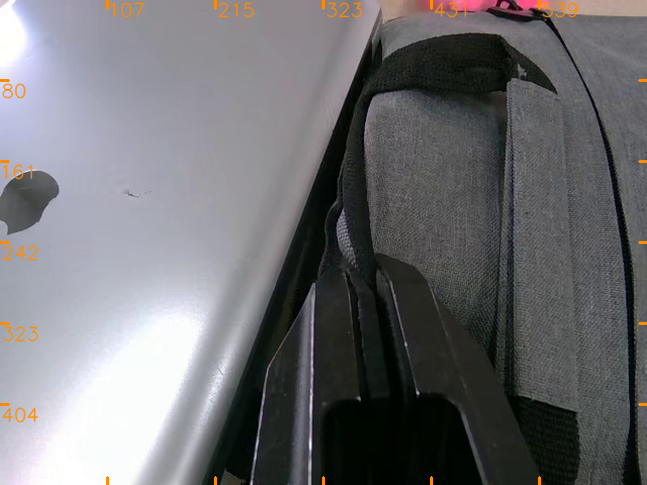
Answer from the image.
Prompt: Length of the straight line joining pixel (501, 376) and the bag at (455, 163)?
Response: roughly 6.0 cm

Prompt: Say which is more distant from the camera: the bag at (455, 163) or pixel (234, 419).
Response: the bag at (455, 163)

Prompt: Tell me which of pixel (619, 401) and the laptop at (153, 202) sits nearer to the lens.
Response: pixel (619, 401)

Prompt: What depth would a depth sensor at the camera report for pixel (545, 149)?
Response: roughly 11.1 cm

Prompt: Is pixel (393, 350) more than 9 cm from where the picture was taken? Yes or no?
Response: no

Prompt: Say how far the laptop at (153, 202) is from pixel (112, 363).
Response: roughly 4.3 cm

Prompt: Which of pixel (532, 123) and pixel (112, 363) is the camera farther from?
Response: pixel (532, 123)

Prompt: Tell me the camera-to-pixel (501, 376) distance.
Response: roughly 8.3 cm

